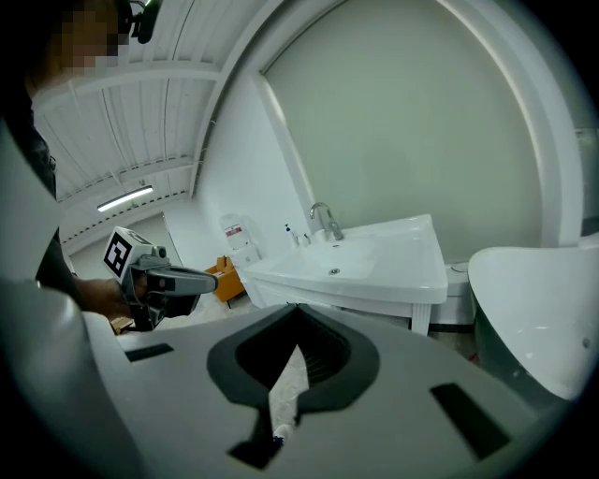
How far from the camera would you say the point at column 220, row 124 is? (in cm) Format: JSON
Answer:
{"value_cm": 146.7}
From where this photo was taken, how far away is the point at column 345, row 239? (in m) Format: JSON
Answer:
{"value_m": 0.835}
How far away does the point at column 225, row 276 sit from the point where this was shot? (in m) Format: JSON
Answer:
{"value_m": 2.029}
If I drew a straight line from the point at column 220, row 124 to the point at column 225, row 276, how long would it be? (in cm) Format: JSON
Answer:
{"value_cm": 222.7}
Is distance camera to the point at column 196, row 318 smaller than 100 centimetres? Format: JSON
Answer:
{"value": false}
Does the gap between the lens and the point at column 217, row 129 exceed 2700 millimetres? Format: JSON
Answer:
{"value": false}
